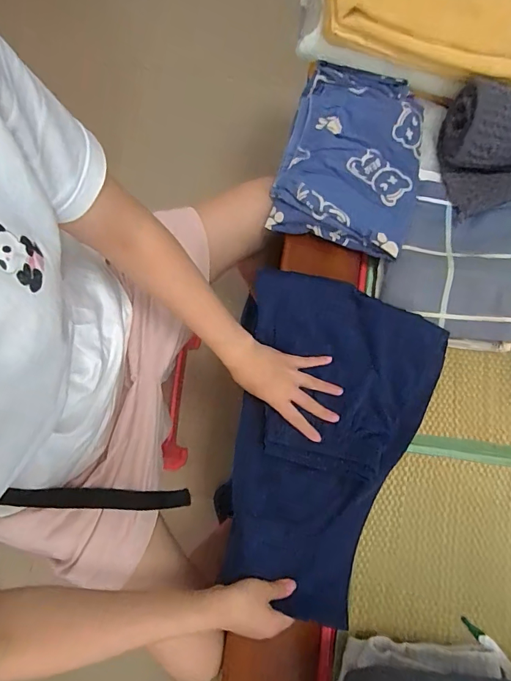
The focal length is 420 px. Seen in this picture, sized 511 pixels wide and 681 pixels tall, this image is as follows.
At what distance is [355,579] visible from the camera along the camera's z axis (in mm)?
566

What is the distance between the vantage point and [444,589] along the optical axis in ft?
1.883

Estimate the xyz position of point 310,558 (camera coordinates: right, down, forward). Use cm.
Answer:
(7.0, 27.7, 53.7)

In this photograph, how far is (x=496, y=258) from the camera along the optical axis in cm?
60.3

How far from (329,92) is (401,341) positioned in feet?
1.274

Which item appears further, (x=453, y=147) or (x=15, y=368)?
(x=453, y=147)

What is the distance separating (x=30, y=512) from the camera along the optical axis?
0.495 m

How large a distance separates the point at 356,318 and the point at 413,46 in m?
0.382

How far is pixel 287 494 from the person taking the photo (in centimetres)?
55.5

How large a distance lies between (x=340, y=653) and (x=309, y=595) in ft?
0.298

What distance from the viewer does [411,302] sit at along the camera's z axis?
2.033ft

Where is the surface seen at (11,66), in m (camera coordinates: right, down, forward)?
(-0.140, -0.157, 0.242)

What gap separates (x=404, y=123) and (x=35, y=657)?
79.4 cm

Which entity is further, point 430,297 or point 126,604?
point 430,297

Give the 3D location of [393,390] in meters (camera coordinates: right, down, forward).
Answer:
(0.193, 0.070, 0.589)

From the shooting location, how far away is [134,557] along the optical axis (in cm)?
52.4

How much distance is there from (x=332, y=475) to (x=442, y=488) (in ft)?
0.577

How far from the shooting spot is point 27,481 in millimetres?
446

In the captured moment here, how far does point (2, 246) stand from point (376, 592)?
1.944 feet

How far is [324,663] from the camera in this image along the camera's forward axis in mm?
528

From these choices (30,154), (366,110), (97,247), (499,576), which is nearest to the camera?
(30,154)

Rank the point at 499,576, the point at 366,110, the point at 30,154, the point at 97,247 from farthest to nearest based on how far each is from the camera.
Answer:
1. the point at 366,110
2. the point at 499,576
3. the point at 97,247
4. the point at 30,154
